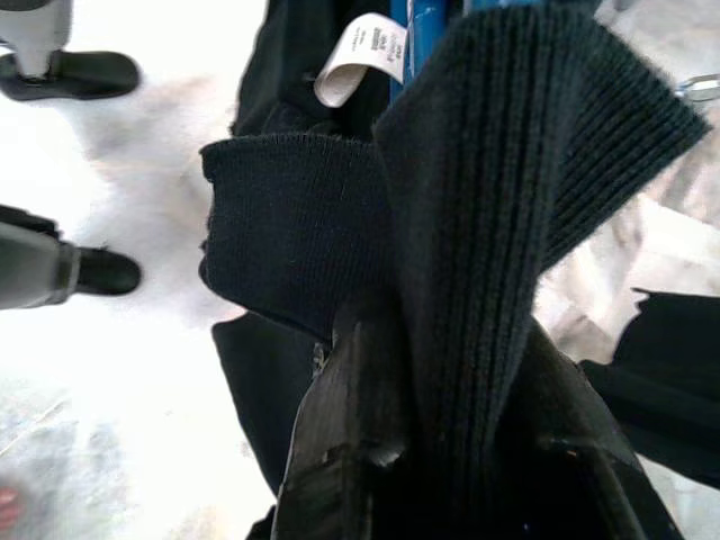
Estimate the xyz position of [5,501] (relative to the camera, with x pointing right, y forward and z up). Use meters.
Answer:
(-0.511, 0.649, -0.343)

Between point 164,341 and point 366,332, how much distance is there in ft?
2.458

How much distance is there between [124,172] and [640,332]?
0.986m

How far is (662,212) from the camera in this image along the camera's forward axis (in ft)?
3.573

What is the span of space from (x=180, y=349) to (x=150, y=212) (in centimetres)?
22.9

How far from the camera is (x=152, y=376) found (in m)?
0.733

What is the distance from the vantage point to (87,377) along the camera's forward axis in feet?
2.307

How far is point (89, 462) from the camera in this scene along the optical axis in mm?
710

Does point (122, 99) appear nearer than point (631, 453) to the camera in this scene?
No

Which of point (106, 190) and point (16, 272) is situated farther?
point (106, 190)

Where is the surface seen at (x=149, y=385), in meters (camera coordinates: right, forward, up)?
(-0.344, 0.732, -0.199)

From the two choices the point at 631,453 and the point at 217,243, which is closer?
the point at 631,453

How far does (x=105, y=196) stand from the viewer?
0.700 m

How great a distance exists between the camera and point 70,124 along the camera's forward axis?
68.4 cm

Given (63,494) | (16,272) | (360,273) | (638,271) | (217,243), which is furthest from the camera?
(638,271)

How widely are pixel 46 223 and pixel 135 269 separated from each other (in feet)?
0.996

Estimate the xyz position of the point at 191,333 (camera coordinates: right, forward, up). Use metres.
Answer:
(-0.280, 0.749, -0.117)

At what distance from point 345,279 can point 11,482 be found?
0.837m

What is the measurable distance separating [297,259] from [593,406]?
7.9 cm

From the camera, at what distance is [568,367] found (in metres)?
0.066

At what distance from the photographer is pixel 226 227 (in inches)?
5.27

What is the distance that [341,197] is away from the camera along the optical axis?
4.35 inches

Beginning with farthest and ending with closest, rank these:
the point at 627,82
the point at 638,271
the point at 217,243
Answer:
the point at 638,271, the point at 217,243, the point at 627,82
